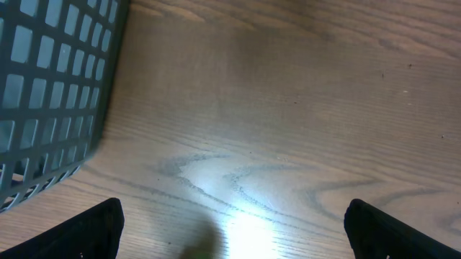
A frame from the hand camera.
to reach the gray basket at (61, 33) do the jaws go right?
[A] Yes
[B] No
[B] No
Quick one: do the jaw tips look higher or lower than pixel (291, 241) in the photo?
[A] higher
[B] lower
[A] higher
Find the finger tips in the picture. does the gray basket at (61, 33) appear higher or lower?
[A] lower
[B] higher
[B] higher
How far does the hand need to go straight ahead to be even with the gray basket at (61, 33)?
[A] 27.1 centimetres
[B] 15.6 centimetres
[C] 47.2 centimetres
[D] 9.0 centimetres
[B] 15.6 centimetres
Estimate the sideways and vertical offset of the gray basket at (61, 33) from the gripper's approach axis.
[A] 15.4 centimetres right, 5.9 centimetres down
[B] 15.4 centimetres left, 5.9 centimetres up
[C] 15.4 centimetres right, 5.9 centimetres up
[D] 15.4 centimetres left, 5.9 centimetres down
[B] 15.4 centimetres left, 5.9 centimetres up
